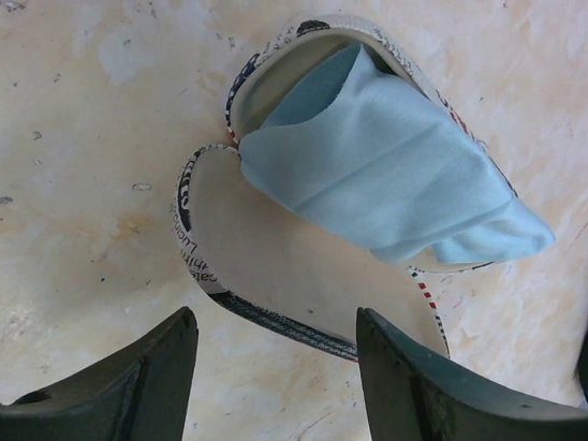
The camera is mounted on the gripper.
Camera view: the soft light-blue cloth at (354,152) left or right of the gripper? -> Right.
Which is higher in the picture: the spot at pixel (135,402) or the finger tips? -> The finger tips.
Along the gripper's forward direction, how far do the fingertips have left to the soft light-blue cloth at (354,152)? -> Roughly 3.0 cm.
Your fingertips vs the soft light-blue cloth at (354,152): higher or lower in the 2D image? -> Lower.
